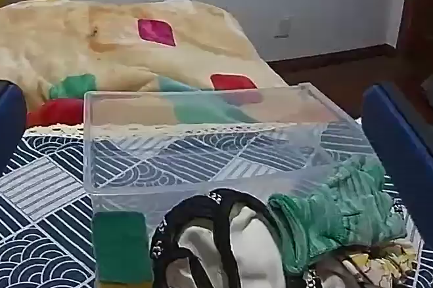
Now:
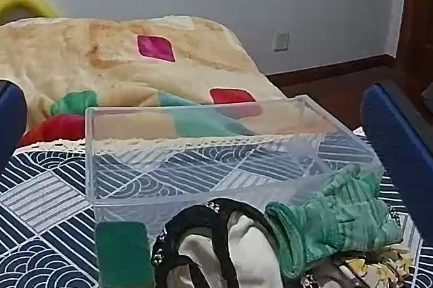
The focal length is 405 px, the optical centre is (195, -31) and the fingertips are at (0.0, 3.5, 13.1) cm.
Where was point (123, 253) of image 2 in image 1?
[122, 245]
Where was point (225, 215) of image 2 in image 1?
[226, 206]
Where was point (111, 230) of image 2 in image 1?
[109, 220]
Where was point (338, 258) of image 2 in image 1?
[341, 252]
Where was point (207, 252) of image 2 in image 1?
[208, 245]
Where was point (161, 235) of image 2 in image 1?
[161, 226]
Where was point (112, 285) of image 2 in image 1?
[109, 278]
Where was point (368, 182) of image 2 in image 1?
[373, 175]
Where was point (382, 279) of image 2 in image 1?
[385, 275]
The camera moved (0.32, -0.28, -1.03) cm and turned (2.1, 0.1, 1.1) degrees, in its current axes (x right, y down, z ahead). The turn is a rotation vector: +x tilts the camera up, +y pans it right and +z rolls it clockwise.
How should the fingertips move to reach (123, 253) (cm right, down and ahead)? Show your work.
Match in image 1: (122, 245)
Lens distortion: too large to triangulate
Depth by eye ≈ 21.0 cm
Right of the camera ≈ -4.6 cm
Down from the camera ≈ 18.2 cm
From the fingertips = (right, down, depth) - fingertips = (-4.6, 18.2, 21.0) - (0.0, 3.5, 13.1) = (-4.6, 14.7, 7.9) cm
Between the fingers? no
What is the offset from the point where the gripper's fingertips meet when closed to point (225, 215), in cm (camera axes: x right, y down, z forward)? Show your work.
Match in image 1: (226, 206)
Lens distortion: too large to triangulate
Depth by eye ≈ 23.3 cm
Right of the camera ≈ 1.9 cm
Down from the camera ≈ 16.4 cm
From the fingertips = (right, down, depth) - fingertips = (1.9, 16.4, 23.3) - (0.0, 3.5, 13.1) = (1.9, 12.9, 10.2) cm
Between the fingers? no
